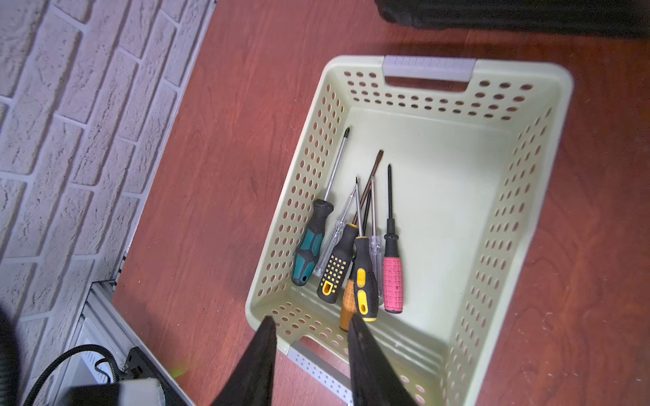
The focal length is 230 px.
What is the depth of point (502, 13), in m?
0.234
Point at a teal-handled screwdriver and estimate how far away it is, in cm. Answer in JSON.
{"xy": [311, 246], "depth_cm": 29.1}
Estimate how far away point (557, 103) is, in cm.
17.2
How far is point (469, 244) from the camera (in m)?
0.245
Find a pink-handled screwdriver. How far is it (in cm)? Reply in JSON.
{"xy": [392, 277], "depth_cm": 25.5}
